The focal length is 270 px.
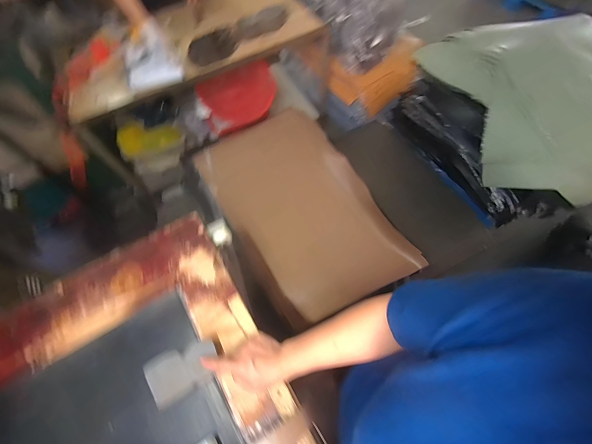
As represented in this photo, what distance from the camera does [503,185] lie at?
1209 mm

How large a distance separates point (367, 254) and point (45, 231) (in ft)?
5.998

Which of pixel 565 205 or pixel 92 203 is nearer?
pixel 565 205

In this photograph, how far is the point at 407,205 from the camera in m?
1.727

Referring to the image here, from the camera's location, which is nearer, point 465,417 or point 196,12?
point 465,417

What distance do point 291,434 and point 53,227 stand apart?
191.0cm

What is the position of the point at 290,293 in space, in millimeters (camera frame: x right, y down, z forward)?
(-19, 246, 930)

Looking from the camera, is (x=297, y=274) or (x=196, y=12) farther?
(x=196, y=12)

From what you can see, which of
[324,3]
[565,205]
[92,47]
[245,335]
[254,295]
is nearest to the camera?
[245,335]

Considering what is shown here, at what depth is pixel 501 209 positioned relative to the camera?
4.222ft

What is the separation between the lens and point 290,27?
140.0cm

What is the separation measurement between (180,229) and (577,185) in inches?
56.47

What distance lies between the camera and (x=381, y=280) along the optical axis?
3.287 feet

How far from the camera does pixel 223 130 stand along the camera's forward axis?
1.564m

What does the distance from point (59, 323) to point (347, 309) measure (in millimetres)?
566

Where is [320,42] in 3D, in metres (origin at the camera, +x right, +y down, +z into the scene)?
(0.129, -0.935, 1.415)

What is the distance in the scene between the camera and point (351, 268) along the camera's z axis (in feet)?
3.343

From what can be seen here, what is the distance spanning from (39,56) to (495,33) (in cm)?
195.6

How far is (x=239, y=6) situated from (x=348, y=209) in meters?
1.259

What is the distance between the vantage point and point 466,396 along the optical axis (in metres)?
0.204

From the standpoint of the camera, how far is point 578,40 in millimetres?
1262

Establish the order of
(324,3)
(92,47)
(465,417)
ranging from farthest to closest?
1. (324,3)
2. (92,47)
3. (465,417)

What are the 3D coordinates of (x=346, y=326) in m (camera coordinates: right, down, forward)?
(0.080, 0.165, 0.432)
